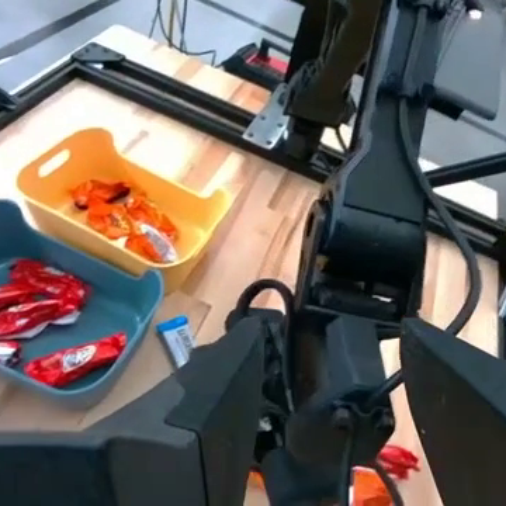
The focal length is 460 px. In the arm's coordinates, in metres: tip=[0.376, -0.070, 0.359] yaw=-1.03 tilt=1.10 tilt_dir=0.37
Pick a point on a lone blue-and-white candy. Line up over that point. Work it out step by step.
Lone blue-and-white candy: at (176, 339)
Where the gripper would land: below the picture
Error right in the picture: about -0.027 m
Error up in the picture: about 0.191 m
Picture right, in the arm's axes = (cos(yaw), sin(yaw)) = (cos(-1.03), sin(-1.03)) = (0.515, -0.857)
Picture up, in the arm's axes = (-sin(yaw), cos(yaw)) = (0.857, 0.515)
Move = error right * picture right + error up * picture up = -0.027 * (0.515, -0.857) + 0.191 * (0.857, 0.515) = (0.150, 0.122) m
Target = tip + move = (0.376, -0.070) + (0.150, 0.122) = (0.526, 0.052) m
Length of the move = sqrt(0.150^2 + 0.122^2) = 0.193 m
Lined up to begin with (within 0.02 m)? 0.193 >= 0.02, so no
